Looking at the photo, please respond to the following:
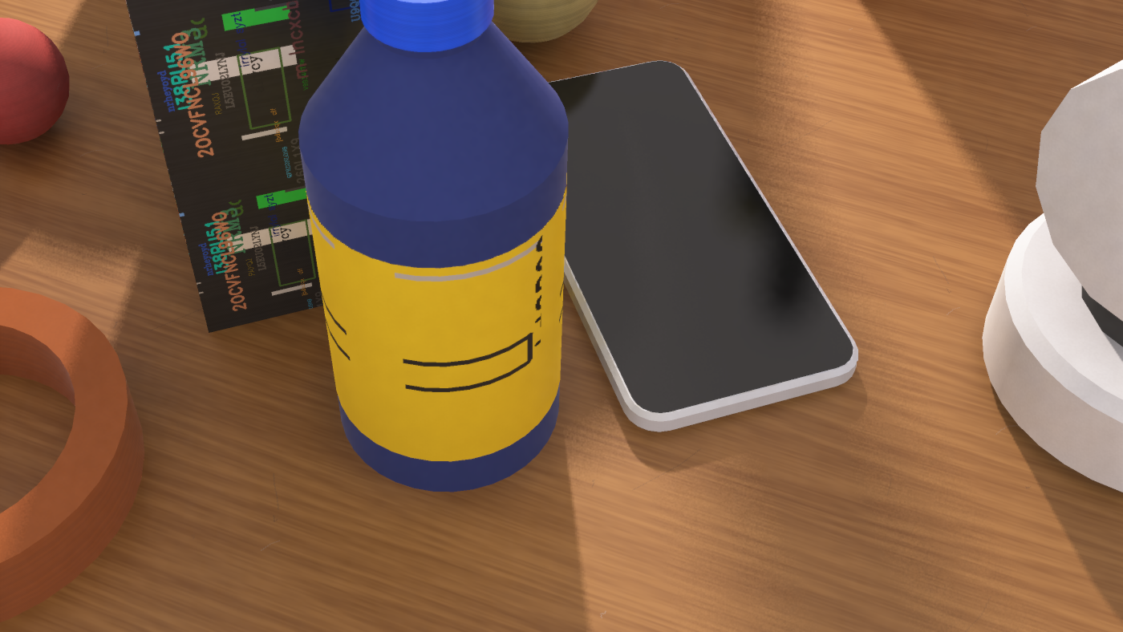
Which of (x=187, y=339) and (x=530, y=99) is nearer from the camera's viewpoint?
(x=530, y=99)

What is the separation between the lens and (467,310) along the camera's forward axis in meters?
0.35

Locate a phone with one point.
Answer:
(684, 258)

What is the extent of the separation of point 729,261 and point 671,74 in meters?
0.09

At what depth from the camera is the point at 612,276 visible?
454mm

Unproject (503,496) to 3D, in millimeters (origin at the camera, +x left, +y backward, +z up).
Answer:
(17, -408, -51)

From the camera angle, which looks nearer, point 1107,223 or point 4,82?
point 1107,223

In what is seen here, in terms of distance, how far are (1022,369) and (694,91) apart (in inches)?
6.46

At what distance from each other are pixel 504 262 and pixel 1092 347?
0.574 feet

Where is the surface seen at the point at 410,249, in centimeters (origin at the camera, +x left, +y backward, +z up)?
(3.5, -33.4, 1.6)

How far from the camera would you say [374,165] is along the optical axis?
0.33 meters

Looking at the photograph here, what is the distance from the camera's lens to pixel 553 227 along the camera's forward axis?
1.163 feet

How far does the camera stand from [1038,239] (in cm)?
43.2

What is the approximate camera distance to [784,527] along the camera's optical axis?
40.3 cm

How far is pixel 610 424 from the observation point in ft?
1.40

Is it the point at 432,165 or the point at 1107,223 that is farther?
the point at 1107,223

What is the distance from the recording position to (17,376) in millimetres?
433

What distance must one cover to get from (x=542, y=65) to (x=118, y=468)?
0.23 metres
